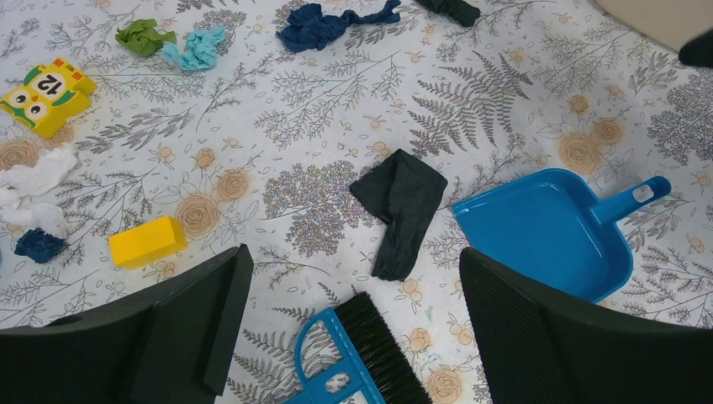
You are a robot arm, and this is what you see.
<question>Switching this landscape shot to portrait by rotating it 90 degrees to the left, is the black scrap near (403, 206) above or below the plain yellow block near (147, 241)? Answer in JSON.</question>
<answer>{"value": "above"}</answer>
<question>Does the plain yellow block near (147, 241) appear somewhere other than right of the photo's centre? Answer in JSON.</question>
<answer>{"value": "yes"}</answer>
